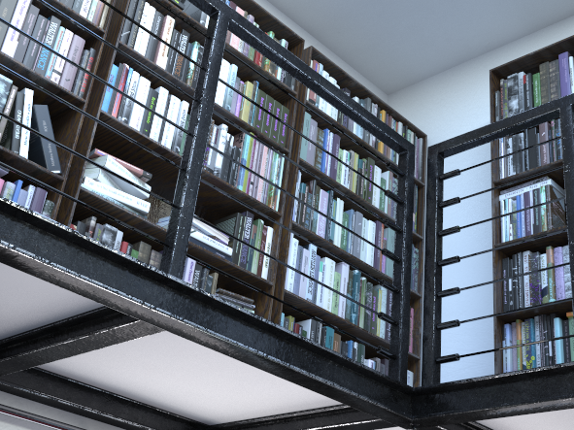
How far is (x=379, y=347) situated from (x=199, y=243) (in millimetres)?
805

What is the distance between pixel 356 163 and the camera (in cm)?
378

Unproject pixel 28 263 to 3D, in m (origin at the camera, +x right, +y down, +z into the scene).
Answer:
(-0.51, 0.09, 1.72)

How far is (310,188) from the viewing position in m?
3.53

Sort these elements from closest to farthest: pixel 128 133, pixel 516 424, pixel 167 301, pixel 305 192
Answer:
1. pixel 167 301
2. pixel 516 424
3. pixel 128 133
4. pixel 305 192

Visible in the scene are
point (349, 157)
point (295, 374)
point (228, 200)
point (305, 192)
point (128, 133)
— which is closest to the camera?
point (295, 374)

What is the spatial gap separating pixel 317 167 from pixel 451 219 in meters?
0.76

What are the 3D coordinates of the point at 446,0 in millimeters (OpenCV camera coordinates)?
(736, -992, 3912)

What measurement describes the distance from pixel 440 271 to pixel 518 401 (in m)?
0.52

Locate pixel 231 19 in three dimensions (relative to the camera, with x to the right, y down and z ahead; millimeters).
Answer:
(-152, -537, 2353)

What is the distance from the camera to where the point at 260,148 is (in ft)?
10.9

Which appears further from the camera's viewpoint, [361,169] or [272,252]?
[361,169]

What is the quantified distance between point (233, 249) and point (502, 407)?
120 cm

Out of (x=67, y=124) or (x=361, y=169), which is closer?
(x=67, y=124)

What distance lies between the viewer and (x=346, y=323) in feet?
11.2

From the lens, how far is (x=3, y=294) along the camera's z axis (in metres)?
2.11

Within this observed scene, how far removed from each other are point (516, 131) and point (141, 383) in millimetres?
1400

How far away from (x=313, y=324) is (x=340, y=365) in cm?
96

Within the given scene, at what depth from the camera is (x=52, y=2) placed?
2760 mm

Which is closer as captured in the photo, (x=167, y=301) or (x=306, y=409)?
(x=167, y=301)

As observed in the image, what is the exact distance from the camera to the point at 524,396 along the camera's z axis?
7.40 feet

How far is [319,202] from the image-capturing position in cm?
352

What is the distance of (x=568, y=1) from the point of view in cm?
382
